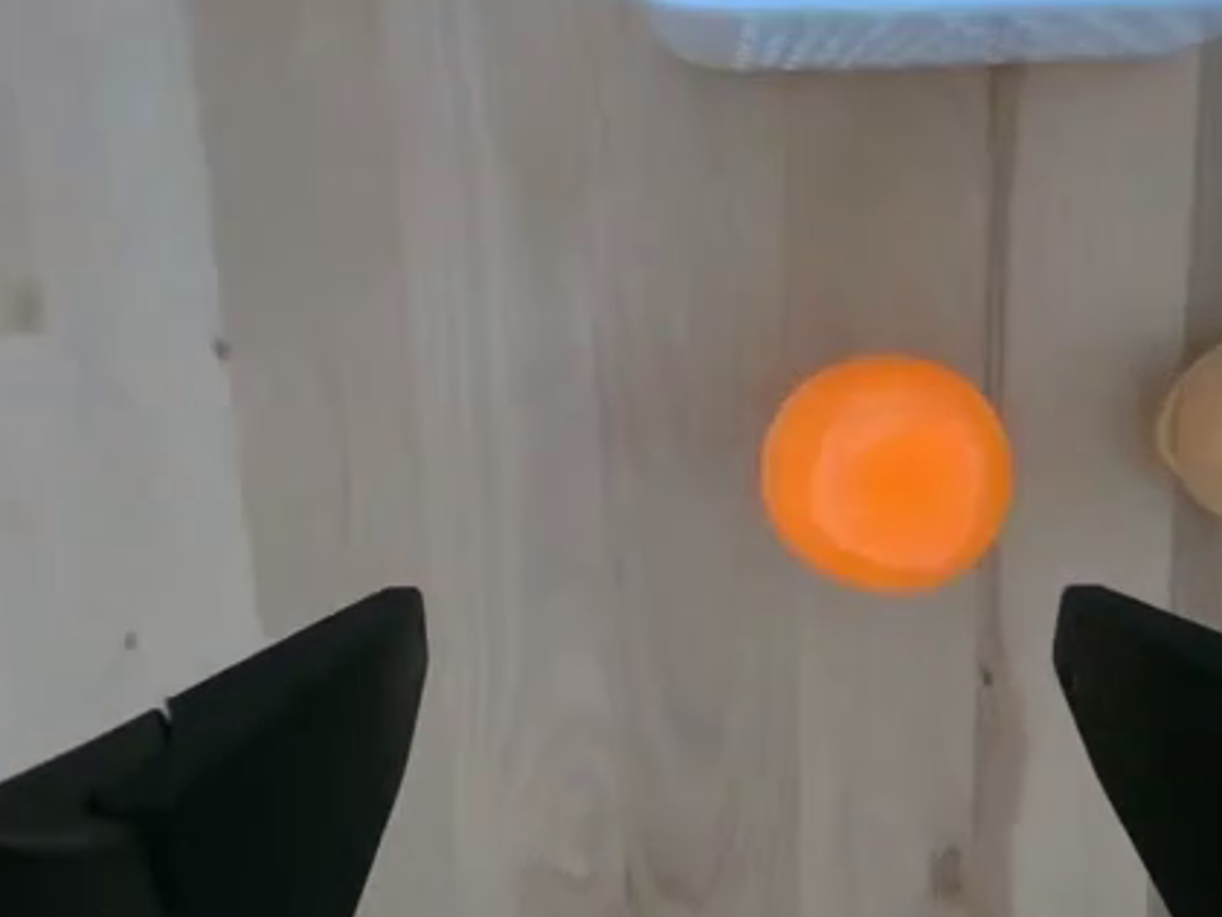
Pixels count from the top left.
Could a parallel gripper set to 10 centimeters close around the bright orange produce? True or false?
true
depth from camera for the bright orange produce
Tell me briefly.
18.9 centimeters.
